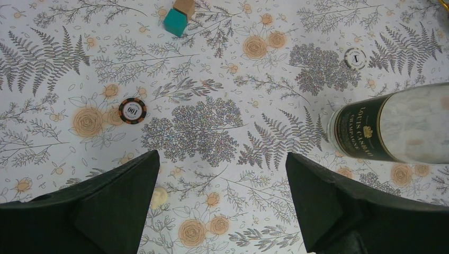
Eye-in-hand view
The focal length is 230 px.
- If one arm comes in from the left edge of the photo and another from the right, which arm is nearer to the poker chip seen at (133,108), right or left?
- left
- The round token seen at (354,55) sits toward which compass direction, west or east, if this photo was taken with the camera level and looking north?
- east
- If the round token seen at (354,55) shifted slightly left in the frame, would the horizontal distance between the round token seen at (354,55) and the teal cube seen at (175,21) shrink?
- yes
- Would panning the wrist camera slightly right bring the poker chip seen at (133,108) nearer the image centre?
- no
